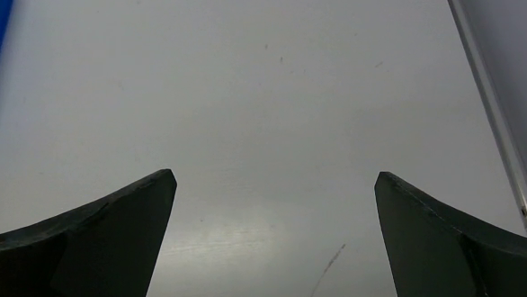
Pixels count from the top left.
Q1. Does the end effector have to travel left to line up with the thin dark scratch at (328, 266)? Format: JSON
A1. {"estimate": false}

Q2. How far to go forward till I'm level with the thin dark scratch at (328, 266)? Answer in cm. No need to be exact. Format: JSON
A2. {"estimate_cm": 7}

